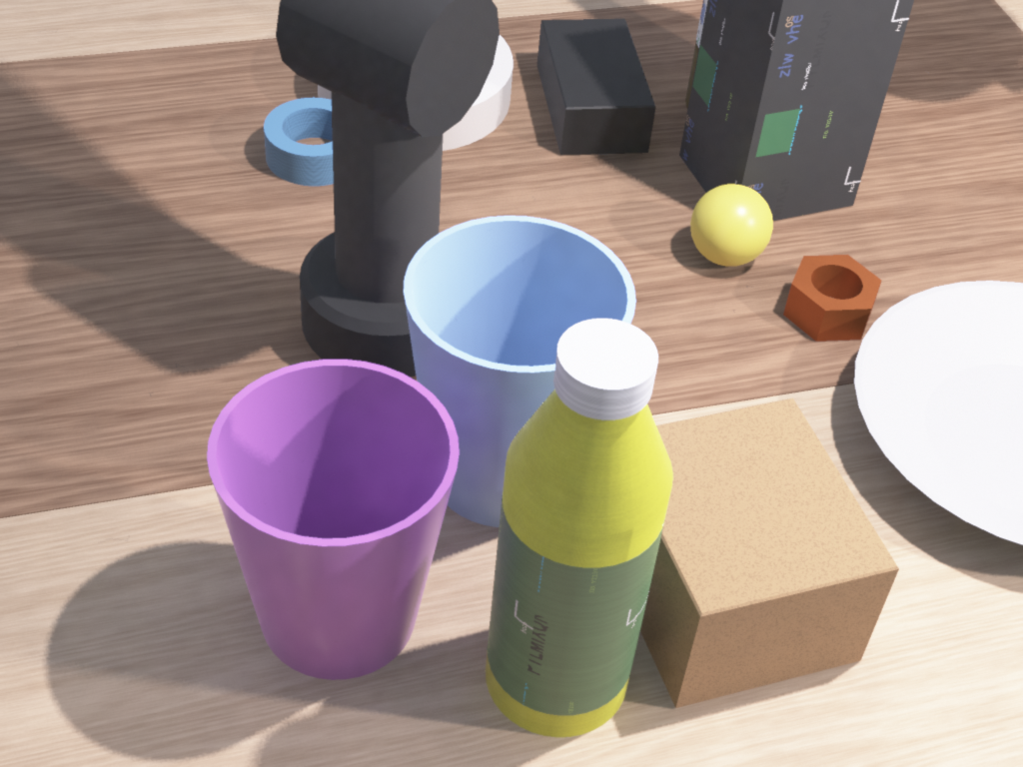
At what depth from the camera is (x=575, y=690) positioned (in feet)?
1.706

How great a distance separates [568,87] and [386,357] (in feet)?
0.697

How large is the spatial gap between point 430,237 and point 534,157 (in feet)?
0.552

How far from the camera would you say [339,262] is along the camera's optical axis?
2.116 ft

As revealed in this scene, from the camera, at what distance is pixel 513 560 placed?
1.593 ft

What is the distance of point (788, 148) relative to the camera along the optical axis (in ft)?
2.380

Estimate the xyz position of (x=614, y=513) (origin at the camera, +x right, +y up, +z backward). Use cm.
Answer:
(3.2, -4.0, -45.5)

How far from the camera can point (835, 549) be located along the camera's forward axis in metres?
0.535

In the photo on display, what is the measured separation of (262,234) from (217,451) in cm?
24.6

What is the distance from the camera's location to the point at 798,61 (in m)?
0.687

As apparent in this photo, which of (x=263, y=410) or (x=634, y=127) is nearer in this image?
(x=263, y=410)

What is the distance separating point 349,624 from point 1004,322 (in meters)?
0.357

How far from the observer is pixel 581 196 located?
0.764 meters

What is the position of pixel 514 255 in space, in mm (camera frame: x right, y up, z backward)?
(1, 51, -593)

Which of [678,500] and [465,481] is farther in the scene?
[465,481]

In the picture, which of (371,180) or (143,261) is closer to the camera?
(371,180)

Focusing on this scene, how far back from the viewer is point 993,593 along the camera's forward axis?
1.975ft

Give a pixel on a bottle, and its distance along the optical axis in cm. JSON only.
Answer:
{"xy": [578, 535], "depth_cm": 45.8}
